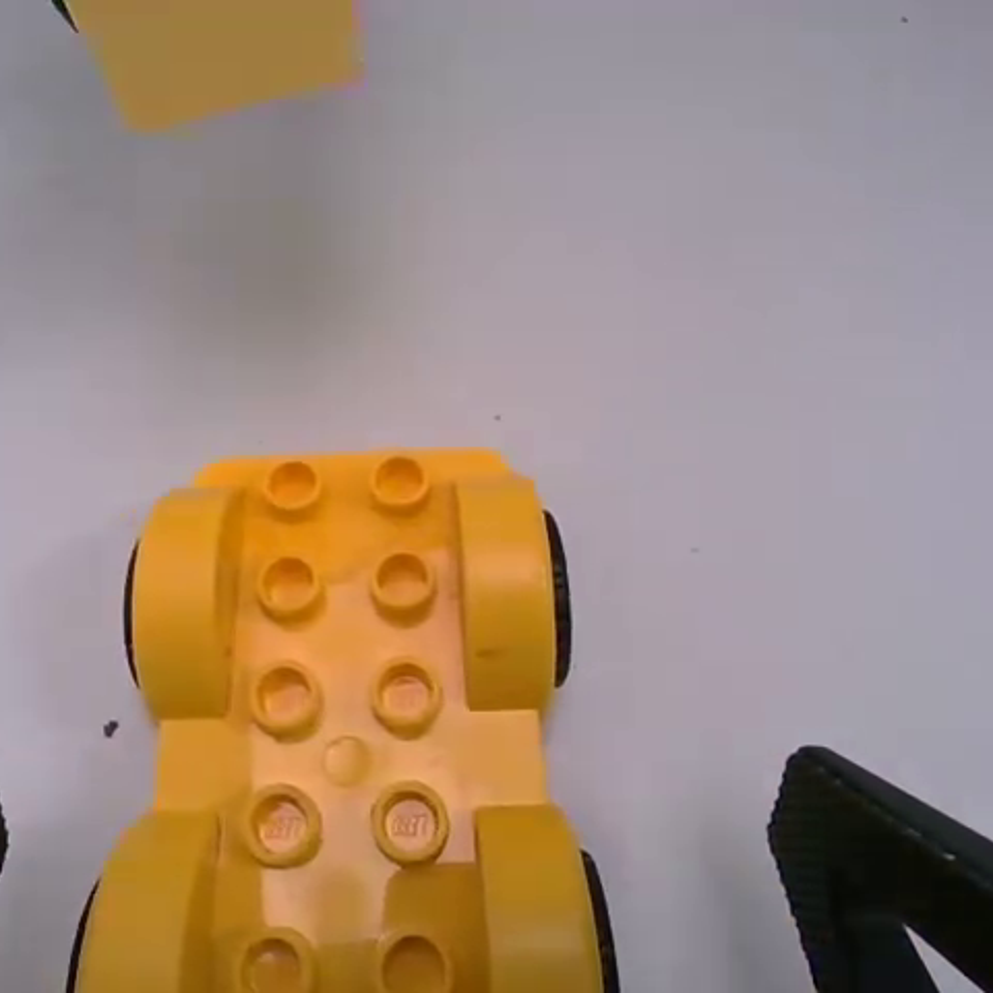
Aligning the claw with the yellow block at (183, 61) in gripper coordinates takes 1in left and 3in up.
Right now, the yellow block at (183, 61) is 4in from the gripper tips.
